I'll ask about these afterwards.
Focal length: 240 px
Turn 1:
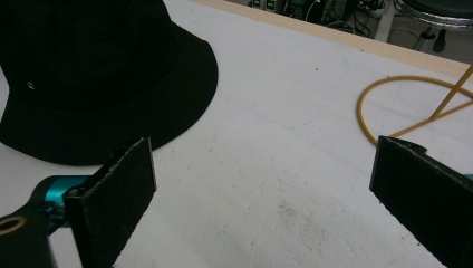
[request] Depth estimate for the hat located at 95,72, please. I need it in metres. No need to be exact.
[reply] Approximately 0.25 meters.
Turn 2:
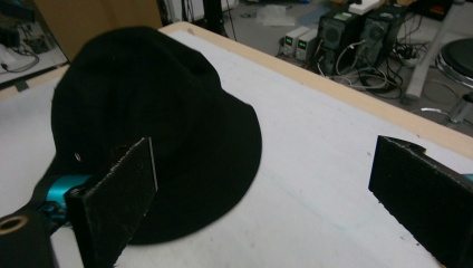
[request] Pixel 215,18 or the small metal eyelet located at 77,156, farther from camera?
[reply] Pixel 215,18.
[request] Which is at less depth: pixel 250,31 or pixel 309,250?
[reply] Pixel 309,250.
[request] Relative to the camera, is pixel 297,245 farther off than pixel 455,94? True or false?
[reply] False.
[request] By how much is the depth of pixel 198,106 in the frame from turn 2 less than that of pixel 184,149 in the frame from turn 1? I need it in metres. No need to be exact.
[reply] 0.04 meters.
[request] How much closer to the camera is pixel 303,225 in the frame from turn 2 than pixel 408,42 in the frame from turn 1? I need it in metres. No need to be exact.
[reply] 1.17 meters.
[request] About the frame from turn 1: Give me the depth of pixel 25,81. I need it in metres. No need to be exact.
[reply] Approximately 0.25 meters.
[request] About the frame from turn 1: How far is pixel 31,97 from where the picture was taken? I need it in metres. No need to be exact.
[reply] Approximately 0.27 meters.
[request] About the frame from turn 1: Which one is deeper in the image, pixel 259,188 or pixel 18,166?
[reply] Pixel 18,166.
